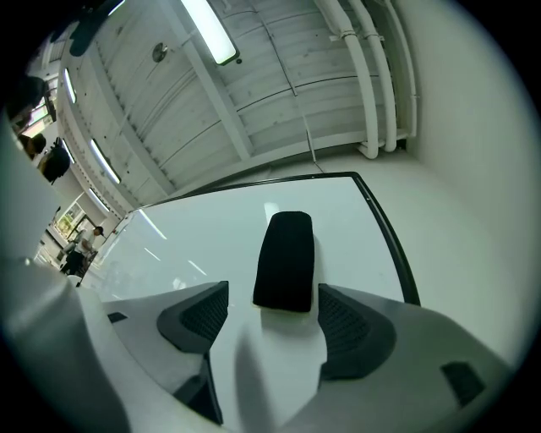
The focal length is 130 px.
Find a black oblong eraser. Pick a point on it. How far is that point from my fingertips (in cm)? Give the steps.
Where the fingertips would meet: pixel (263, 279), depth ~ 10.7 cm
Black oblong eraser: pixel (286, 253), depth ~ 12.7 cm
Ahead = object depth - fingertip depth = 12.7 - 10.7 = 2.0 cm
Right of the fingertips ~ 2.3 cm
Down from the fingertips ~ -1.8 cm
Straight-line distance = sqrt(ahead**2 + right**2 + down**2) = sqrt(2.0**2 + 2.3**2 + (-1.8)**2) = 3.5 cm
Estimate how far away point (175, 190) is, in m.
2.024
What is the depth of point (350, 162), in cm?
95.7
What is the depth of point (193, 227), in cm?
19.4
